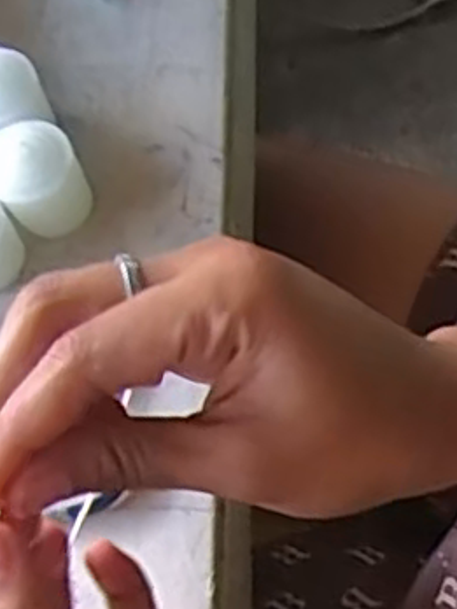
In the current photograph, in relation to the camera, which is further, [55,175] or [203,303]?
[55,175]

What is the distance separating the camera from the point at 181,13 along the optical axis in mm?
517

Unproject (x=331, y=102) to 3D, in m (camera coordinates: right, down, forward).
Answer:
(0.137, -0.267, 1.376)

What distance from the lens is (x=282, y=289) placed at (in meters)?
0.256

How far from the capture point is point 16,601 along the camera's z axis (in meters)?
0.241

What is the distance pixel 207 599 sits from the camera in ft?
1.326

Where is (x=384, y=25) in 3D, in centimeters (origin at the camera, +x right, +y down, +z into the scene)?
(21.4, -38.2, 142.2)

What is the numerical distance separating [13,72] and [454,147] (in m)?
0.947

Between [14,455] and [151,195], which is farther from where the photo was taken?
[151,195]

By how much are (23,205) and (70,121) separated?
0.228 feet

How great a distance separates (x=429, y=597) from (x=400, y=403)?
20.1 centimetres

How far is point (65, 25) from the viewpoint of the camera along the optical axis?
0.521m

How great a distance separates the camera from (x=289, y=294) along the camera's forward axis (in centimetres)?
25.7

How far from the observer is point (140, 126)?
49.4 centimetres

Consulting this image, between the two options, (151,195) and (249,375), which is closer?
(249,375)

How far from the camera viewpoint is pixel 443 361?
287 mm

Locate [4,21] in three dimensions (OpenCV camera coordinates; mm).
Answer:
(-110, -140, 535)

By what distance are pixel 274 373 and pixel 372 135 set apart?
1.145 meters

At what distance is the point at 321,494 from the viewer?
10.51 inches

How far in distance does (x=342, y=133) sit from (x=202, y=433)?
115.1cm

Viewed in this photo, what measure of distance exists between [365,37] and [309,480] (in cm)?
123.8
